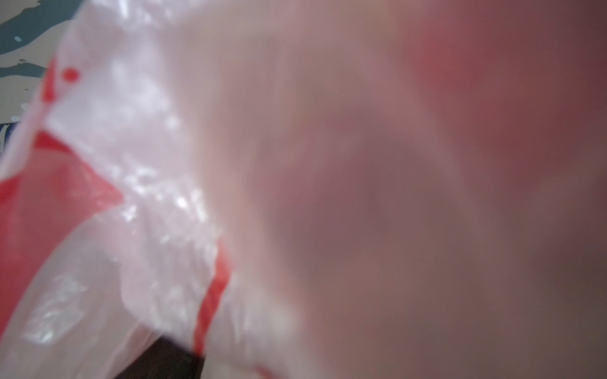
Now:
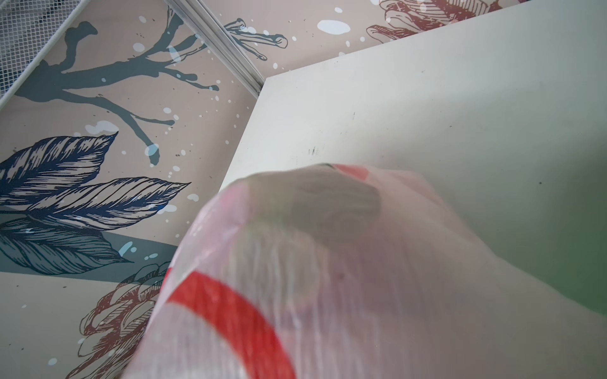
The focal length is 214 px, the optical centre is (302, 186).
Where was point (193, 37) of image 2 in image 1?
out of view
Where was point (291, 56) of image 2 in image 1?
out of view
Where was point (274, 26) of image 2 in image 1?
out of view
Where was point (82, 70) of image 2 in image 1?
out of view
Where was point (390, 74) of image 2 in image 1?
out of view
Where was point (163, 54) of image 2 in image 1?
out of view
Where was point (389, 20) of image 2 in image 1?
out of view
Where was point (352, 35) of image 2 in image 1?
out of view
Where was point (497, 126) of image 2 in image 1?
out of view
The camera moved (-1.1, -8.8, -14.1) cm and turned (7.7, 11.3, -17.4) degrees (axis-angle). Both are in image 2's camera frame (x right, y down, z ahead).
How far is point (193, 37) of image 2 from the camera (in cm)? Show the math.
Match in image 1: out of view, so can't triangulate
Depth ≈ 49.3 cm
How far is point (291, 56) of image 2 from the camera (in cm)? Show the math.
Match in image 1: out of view, so can't triangulate
Depth ≈ 51.5 cm
